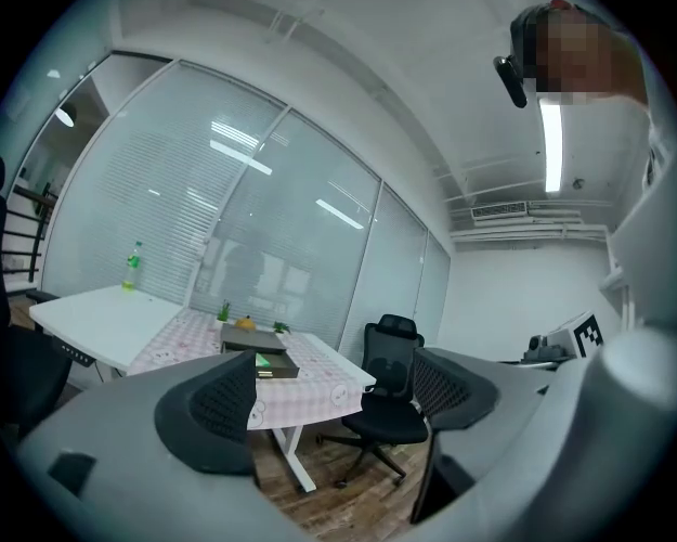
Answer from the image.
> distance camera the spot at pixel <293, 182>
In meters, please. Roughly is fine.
1.02 m
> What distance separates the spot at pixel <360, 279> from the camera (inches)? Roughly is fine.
54 in
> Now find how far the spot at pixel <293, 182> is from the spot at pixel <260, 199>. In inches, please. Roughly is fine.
11 in
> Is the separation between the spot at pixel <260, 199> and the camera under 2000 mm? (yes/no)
yes
